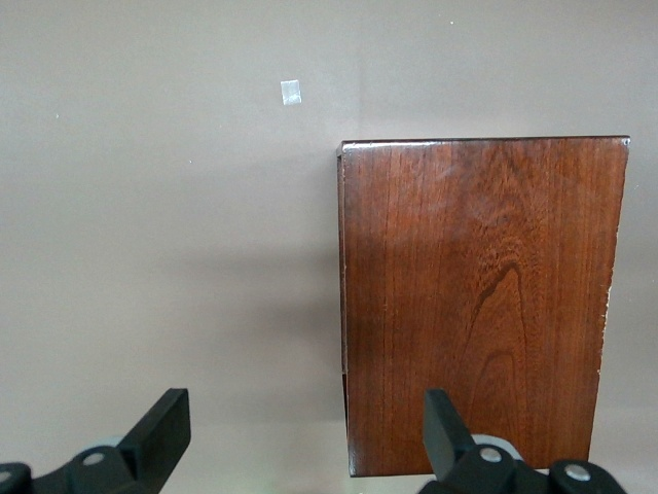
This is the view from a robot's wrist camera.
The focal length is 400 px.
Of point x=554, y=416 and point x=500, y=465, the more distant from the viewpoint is point x=554, y=416.
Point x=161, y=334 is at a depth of 59.4 centimetres.
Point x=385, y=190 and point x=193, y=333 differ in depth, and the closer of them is point x=385, y=190.
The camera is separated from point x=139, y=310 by 58.5 centimetres.
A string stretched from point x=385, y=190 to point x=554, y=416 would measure 29.4 centimetres.
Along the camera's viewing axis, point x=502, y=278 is 37.4 centimetres out.
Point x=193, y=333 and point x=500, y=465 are 55.8 centimetres apart.
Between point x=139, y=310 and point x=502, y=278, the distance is 49.6 centimetres.
